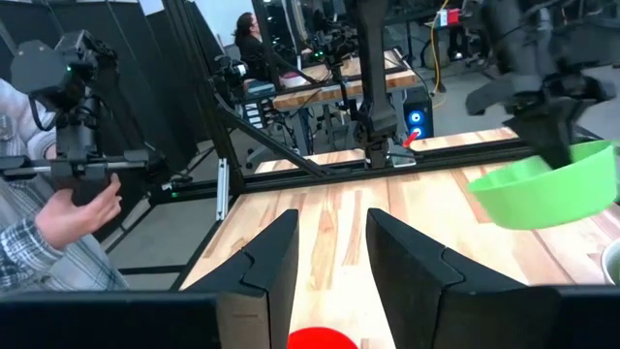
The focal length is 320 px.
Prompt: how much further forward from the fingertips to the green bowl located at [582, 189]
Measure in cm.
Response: 15.0

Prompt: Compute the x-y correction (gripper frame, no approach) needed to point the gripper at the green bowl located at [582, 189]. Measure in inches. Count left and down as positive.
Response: [-8.7, 2.0]

